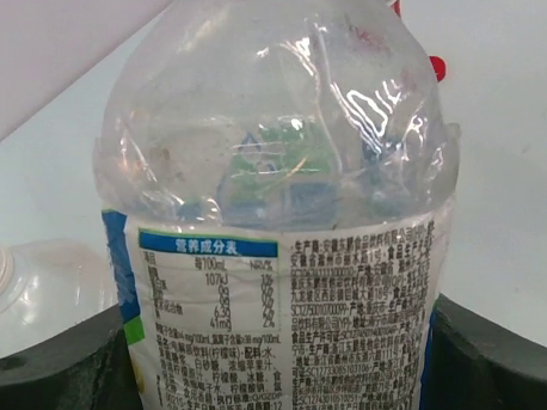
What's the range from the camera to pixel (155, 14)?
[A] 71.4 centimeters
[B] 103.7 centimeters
[A]
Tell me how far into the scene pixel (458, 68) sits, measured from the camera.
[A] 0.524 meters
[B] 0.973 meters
[A]
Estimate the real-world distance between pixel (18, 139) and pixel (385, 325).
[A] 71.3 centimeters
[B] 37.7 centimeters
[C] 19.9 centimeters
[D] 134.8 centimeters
[A]
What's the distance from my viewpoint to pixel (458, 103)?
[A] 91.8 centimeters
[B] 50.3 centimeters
[B]
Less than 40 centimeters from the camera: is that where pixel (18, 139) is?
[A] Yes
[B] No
[B]
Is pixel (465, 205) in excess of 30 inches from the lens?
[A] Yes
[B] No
[B]
